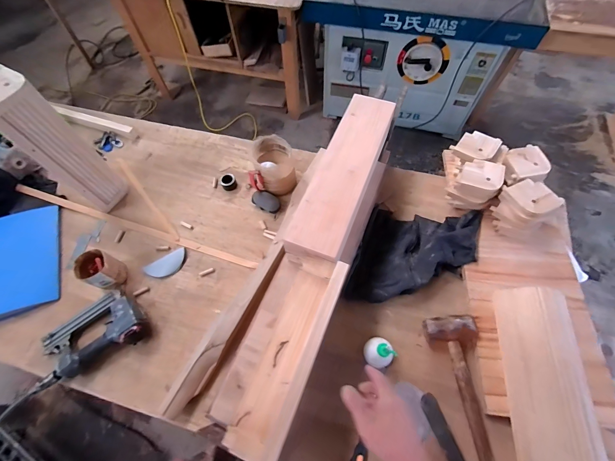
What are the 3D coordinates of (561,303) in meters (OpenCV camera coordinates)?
(0.532, 0.154, 0.601)

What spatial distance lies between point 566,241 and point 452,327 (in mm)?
418

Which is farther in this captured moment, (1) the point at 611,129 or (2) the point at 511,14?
(1) the point at 611,129

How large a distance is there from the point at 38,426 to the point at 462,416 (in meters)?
1.603

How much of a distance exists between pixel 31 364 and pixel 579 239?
242.5 centimetres

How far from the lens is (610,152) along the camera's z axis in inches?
70.33

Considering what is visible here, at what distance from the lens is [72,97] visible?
212.6 cm

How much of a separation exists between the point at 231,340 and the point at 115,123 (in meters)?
0.842

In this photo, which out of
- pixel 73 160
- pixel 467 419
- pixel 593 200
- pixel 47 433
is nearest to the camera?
pixel 467 419

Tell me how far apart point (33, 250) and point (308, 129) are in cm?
159.6

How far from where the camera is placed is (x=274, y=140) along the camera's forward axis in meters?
0.823

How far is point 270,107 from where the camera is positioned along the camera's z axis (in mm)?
2044

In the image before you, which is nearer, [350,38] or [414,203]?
[414,203]

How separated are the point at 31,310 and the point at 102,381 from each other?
0.888 feet

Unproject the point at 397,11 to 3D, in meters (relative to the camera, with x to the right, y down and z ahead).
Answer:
(0.412, -1.008, 1.320)

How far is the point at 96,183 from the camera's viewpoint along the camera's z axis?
814 mm

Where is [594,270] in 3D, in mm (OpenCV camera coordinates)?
(1545, 215, 1546)

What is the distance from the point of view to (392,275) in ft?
2.319

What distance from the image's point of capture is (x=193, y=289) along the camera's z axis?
75.0 cm

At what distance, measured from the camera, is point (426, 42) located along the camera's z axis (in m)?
1.408

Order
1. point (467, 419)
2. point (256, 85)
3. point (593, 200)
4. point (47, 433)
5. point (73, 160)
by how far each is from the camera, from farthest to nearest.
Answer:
point (256, 85) → point (593, 200) → point (47, 433) → point (73, 160) → point (467, 419)

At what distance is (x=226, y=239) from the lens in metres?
0.814

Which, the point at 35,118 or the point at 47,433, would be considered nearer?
the point at 35,118
